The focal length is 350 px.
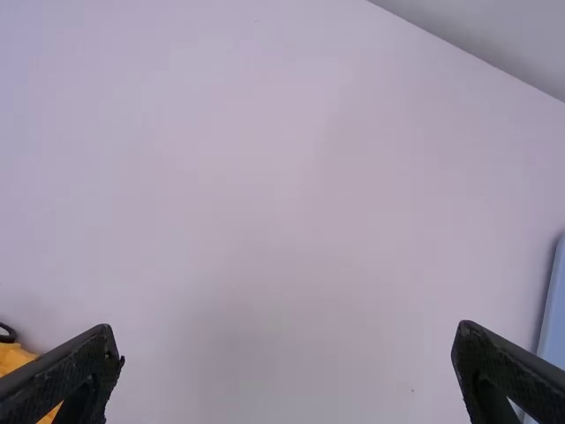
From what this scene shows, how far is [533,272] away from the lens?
0.32 meters

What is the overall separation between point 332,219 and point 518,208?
0.19m

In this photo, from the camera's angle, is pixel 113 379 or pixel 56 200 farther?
pixel 56 200

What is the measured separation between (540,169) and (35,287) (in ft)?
1.52

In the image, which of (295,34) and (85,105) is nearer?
(85,105)

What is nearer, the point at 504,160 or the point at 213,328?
the point at 213,328

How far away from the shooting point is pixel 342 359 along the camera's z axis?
0.882ft

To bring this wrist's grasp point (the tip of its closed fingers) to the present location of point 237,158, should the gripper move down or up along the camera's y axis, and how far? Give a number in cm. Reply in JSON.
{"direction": "up", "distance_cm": 8.4}

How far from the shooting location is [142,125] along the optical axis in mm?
290

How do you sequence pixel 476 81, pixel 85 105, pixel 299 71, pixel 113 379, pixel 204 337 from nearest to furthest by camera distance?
pixel 113 379 < pixel 204 337 < pixel 85 105 < pixel 299 71 < pixel 476 81

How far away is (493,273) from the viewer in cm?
31.0

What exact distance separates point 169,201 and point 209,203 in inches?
1.26

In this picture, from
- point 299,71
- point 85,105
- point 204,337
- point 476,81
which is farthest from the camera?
point 476,81

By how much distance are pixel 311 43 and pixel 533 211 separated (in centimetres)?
27.3

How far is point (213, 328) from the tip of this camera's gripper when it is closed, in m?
0.18

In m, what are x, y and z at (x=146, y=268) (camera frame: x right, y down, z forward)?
(-0.104, 0.039, 0.262)

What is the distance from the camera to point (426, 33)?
0.37 meters

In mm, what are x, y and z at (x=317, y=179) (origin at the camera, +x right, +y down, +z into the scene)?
(30, -32, 304)

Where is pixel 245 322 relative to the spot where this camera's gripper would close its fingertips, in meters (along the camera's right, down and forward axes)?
(-0.029, 0.046, 0.169)

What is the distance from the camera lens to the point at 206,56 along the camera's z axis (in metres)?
0.32

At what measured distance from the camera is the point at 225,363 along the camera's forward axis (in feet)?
0.83

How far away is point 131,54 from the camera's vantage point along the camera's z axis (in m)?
0.30

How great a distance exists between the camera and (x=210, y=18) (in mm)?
329

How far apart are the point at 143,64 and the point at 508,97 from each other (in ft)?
1.21

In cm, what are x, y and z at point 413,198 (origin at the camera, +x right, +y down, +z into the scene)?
(11.9, -1.6, 31.6)

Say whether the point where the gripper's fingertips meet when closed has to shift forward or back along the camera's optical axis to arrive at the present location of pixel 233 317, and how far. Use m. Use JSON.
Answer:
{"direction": "forward", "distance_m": 0.168}

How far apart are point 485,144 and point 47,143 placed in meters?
0.40
